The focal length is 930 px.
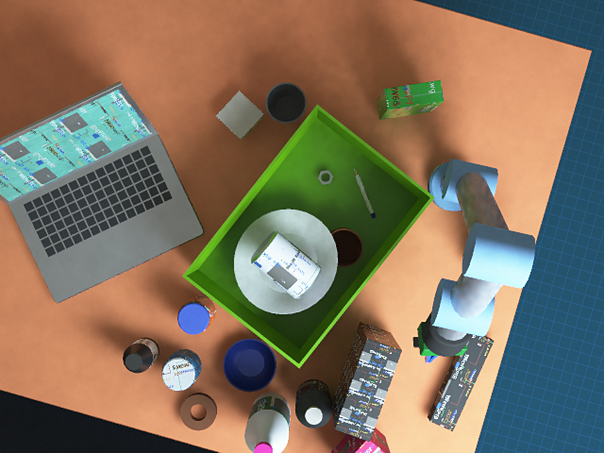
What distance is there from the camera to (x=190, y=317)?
1.682 m

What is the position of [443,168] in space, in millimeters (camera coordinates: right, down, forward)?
(265, -109, 1748)

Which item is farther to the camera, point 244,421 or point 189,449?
point 189,449

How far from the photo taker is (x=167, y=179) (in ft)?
5.826

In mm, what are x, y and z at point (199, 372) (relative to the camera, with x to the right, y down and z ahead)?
(-194, 276, 1760)

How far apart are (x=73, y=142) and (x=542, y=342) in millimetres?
1415

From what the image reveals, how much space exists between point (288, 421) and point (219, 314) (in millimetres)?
256

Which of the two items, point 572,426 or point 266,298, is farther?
point 572,426

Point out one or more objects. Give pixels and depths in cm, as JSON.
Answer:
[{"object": "mug", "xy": [347, 246], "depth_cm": 178.1}, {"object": "bottle", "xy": [141, 355], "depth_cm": 168.9}]

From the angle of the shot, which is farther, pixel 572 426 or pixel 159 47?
pixel 572 426

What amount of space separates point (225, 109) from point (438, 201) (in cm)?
43.7

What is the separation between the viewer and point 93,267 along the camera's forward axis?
5.842 ft

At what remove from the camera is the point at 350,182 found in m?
1.782

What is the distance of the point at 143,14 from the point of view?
70.12 inches

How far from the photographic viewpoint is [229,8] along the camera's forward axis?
1.779m

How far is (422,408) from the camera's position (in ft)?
5.884

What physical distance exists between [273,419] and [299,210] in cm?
38.4

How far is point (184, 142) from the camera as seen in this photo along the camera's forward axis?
178.6cm
